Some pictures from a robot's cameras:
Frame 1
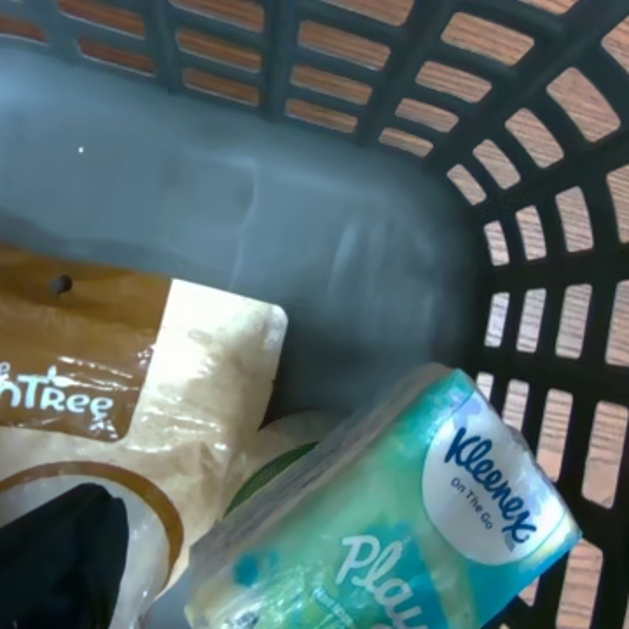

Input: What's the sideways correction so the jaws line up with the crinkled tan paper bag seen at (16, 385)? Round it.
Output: 0.11 meters left
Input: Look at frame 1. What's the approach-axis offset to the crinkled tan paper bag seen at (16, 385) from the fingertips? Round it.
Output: 0.08 meters
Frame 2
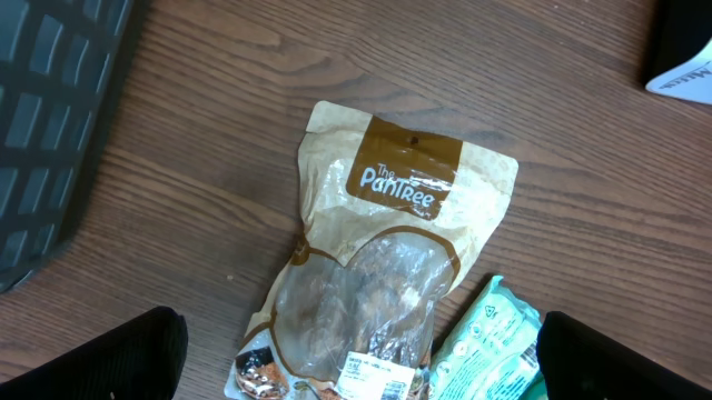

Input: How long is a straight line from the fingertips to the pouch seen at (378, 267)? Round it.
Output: 0.15 meters
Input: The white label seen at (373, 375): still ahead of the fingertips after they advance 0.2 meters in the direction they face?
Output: no
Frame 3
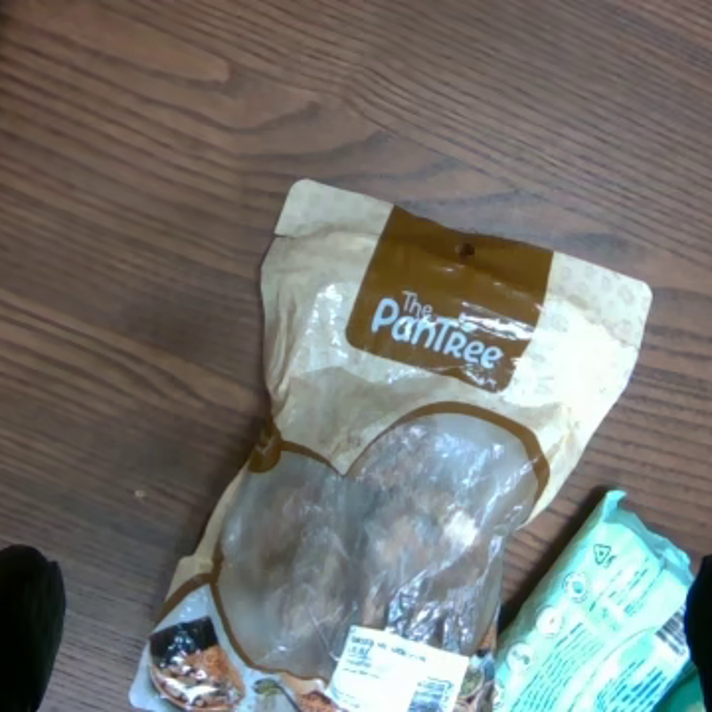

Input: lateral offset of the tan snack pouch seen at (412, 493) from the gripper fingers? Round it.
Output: 0.02 meters right
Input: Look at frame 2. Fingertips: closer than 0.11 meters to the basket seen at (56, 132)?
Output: no
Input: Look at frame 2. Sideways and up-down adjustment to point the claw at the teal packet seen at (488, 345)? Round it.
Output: 0.10 meters right, 0.14 meters down
